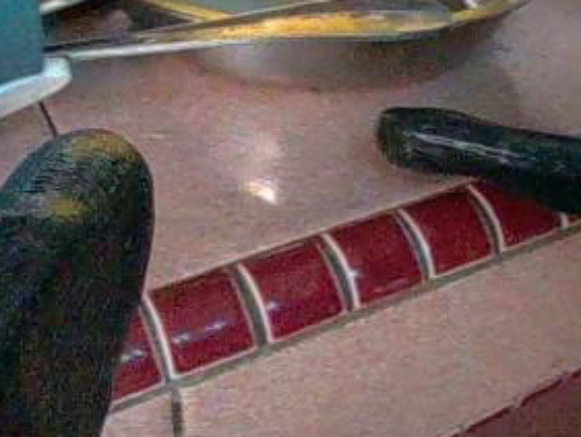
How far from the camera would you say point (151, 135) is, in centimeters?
I'd say 20.6 centimeters.
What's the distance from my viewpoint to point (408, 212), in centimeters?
Somewhere near 18.9 centimeters.
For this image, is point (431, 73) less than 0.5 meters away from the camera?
Yes.
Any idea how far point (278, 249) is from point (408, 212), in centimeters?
They're about 3.2 centimeters apart.
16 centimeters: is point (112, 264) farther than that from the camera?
No.
